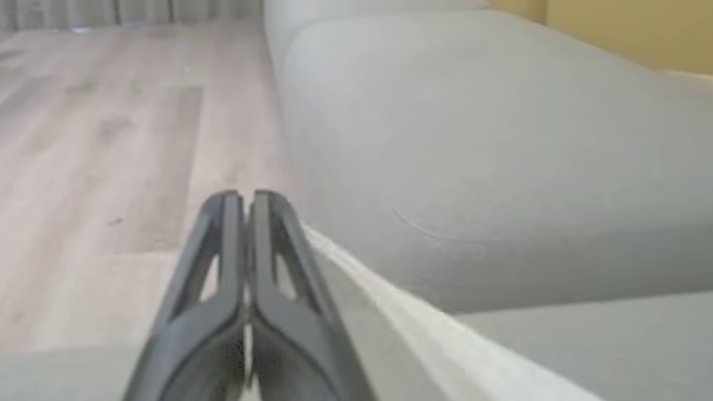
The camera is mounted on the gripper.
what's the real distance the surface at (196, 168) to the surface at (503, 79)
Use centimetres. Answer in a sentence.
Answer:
distance from the surface at (196, 168) to the surface at (503, 79) is roughly 90.0 cm
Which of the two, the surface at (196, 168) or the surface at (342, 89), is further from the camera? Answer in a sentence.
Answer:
In this photo, of the surface at (196, 168) and the surface at (342, 89), the more distant one is the surface at (196, 168).
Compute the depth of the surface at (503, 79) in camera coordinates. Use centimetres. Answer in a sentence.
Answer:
Along the camera's viewing axis, the surface at (503, 79) is 101.1 cm out.
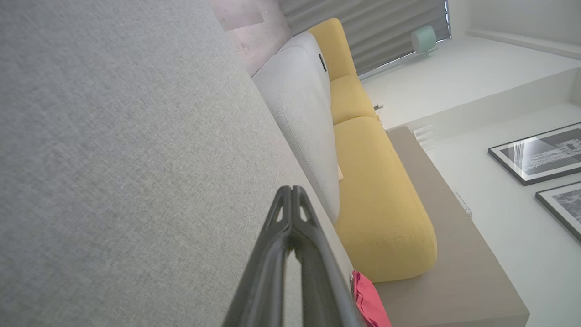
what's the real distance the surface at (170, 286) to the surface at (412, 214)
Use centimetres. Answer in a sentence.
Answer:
distance from the surface at (170, 286) to the surface at (412, 214) is roughly 90.9 cm
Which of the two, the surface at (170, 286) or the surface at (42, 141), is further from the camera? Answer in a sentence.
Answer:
In this photo, of the surface at (170, 286) and the surface at (42, 141), the more distant one is the surface at (170, 286).
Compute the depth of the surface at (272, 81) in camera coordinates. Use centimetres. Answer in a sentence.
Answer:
Along the camera's viewing axis, the surface at (272, 81) is 81.4 cm out.
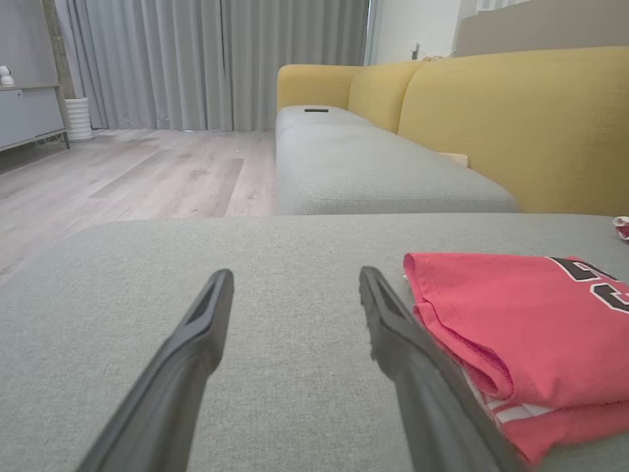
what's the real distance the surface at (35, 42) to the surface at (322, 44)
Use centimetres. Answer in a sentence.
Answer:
distance from the surface at (35, 42) to the surface at (322, 44) is roughly 266.6 cm
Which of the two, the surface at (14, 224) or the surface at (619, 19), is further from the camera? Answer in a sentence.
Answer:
In this photo, of the surface at (14, 224) and the surface at (619, 19), the more distant one is the surface at (14, 224).
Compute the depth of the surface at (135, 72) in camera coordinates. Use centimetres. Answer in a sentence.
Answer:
Along the camera's viewing axis, the surface at (135, 72) is 332.3 cm out.
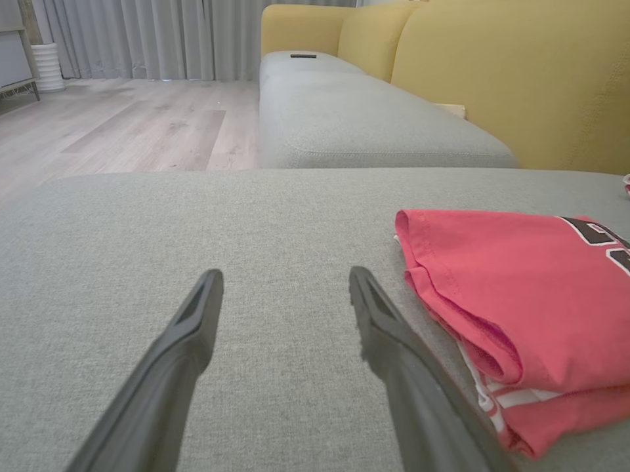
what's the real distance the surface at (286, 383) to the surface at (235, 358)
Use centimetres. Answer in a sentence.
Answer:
distance from the surface at (286, 383) to the surface at (235, 358) is roughly 3.6 cm
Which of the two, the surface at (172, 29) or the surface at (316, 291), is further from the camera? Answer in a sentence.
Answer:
In this photo, of the surface at (172, 29) and the surface at (316, 291), the more distant one is the surface at (172, 29).
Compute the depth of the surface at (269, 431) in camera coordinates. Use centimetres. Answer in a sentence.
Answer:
Along the camera's viewing axis, the surface at (269, 431) is 16.6 cm out.
